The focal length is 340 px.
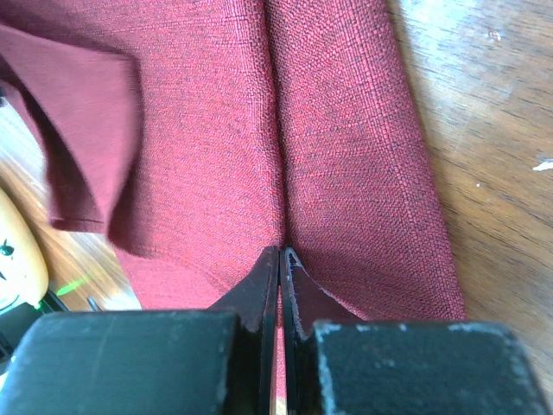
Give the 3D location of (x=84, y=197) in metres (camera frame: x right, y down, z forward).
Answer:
(-0.133, -0.010, 0.226)

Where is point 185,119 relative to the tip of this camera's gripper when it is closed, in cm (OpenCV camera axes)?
(-4.2, -5.9, 0.1)

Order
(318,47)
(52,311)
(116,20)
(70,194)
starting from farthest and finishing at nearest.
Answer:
(52,311)
(70,194)
(116,20)
(318,47)

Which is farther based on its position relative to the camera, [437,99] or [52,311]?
[52,311]

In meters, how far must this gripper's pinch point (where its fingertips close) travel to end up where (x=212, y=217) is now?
0.042

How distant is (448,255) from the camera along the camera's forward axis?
0.103 metres

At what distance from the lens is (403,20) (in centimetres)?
8.9

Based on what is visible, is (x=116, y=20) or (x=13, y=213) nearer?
(x=116, y=20)

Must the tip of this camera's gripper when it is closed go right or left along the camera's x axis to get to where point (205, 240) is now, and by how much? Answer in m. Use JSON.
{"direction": "left", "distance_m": 0.040}

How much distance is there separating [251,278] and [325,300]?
27 mm

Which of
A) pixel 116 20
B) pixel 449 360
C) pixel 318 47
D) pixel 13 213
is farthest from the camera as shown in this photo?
pixel 13 213

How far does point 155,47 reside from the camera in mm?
141

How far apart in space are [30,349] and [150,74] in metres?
0.145

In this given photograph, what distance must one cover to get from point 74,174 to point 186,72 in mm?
133

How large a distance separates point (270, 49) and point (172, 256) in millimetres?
141

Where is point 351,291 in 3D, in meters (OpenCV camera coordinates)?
(0.026, 0.031, 0.133)

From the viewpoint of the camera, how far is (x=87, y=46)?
0.166 m

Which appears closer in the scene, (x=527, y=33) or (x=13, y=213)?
(x=527, y=33)

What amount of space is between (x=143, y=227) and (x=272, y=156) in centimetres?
12.3

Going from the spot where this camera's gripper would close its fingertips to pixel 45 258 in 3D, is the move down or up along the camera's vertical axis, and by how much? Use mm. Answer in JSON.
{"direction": "down", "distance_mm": 41}

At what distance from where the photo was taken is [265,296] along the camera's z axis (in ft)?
0.296

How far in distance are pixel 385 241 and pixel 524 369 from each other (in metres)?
0.083

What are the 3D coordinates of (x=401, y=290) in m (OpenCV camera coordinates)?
(0.041, 0.027, 0.118)

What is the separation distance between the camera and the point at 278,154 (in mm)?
124

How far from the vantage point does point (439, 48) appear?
3.40 inches

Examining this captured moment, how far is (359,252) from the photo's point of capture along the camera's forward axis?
0.123 metres

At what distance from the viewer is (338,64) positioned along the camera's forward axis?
3.82 inches
